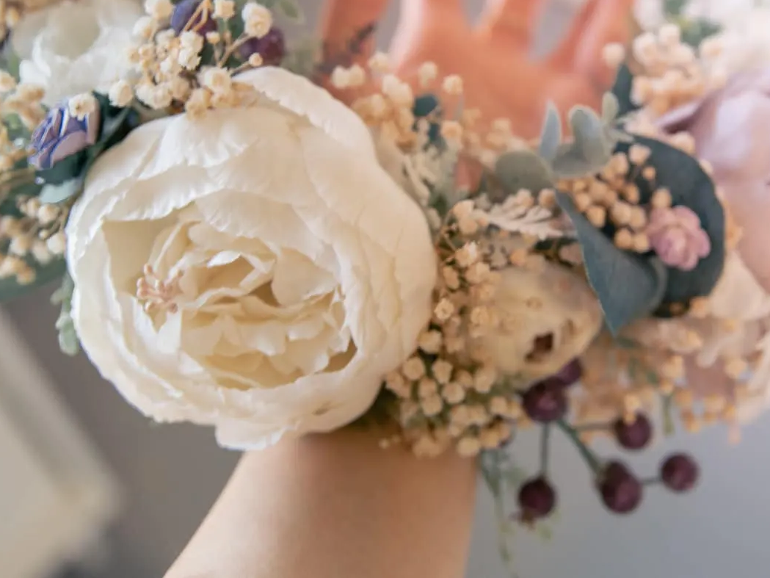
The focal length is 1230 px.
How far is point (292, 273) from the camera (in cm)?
24.3
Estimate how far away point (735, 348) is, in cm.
28.9
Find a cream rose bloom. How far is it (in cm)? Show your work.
Location: (249, 266)
Edge pixels: (75, 287), (429, 242)
Span in the image = sqrt((429 - 75)^2 + (287 - 242)^2) = 357 px
Actual span ≈ 7.0 cm
Depth = focal length * actual span / span in the image = 1230 * 7.0 / 357 = 24.1 cm
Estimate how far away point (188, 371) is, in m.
0.246
